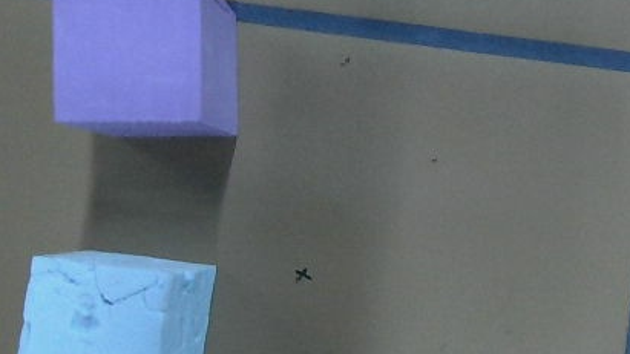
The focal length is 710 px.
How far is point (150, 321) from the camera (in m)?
0.277
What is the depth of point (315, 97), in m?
0.343
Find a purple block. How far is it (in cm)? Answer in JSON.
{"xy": [144, 42], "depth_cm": 28.4}
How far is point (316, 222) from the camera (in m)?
0.344
